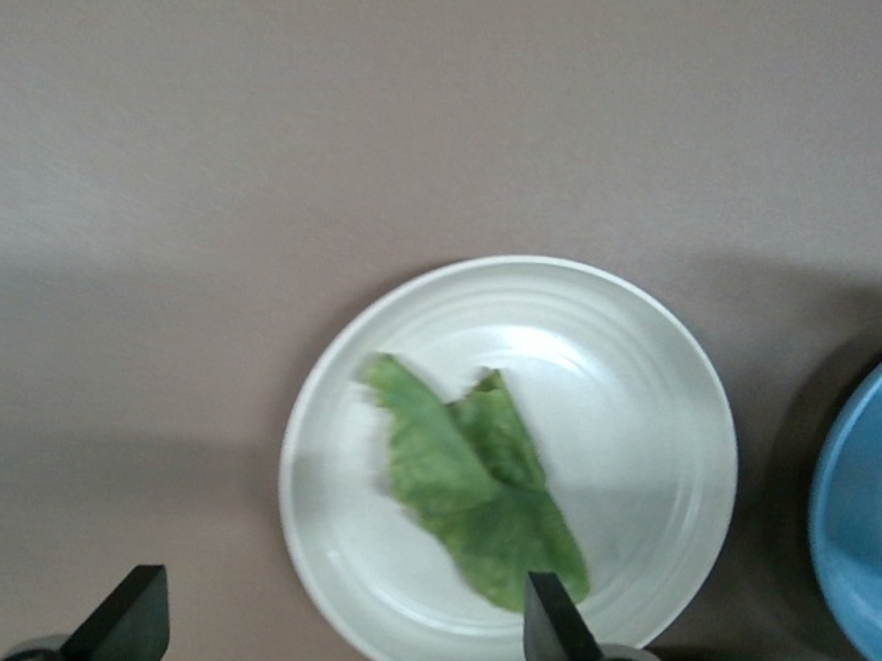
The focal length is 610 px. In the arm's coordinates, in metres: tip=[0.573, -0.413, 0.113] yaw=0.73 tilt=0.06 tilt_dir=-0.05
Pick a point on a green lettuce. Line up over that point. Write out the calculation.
Green lettuce: at (466, 472)
Spot straight below the gripper: (351, 480)
Error right in the picture ≈ 0.048 m
Error up in the picture ≈ 0.005 m
Picture right, in the arm's axes = (cos(yaw), sin(yaw)) = (cos(0.73), sin(0.73)) = (0.745, 0.667)
Picture up, in the arm's axes = (-sin(yaw), cos(yaw)) = (-0.667, 0.745)
Move = error right × picture right + error up × picture up = 0.048 × (0.745, 0.667) + 0.005 × (-0.667, 0.745) = (0.032, 0.036) m
Target = tip + move = (0.573, -0.413) + (0.032, 0.036) = (0.605, -0.377) m
Distance to move = √(0.032² + 0.036²) = 0.048 m
Lined up before moving (within 0.02 m)? 0.048 ≥ 0.02, so no
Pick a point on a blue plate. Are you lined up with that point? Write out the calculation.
Blue plate: at (845, 511)
Spot straight below the gripper: (351, 480)
Error right in the picture ≈ 0.229 m
Error up in the picture ≈ -0.023 m
Picture right, in the arm's axes = (cos(yaw), sin(yaw)) = (cos(0.73), sin(0.73)) = (0.745, 0.667)
Picture up, in the arm's axes = (-sin(yaw), cos(yaw)) = (-0.667, 0.745)
Move = error right × picture right + error up × picture up = 0.229 × (0.745, 0.667) + (-0.023) × (-0.667, 0.745) = (0.186, 0.136) m
Target = tip + move = (0.573, -0.413) + (0.186, 0.136) = (0.759, -0.277) m
Distance to move = √(0.186² + 0.136²) = 0.230 m
Lined up (within 0.02 m)? 0.230 ≥ 0.02, so no
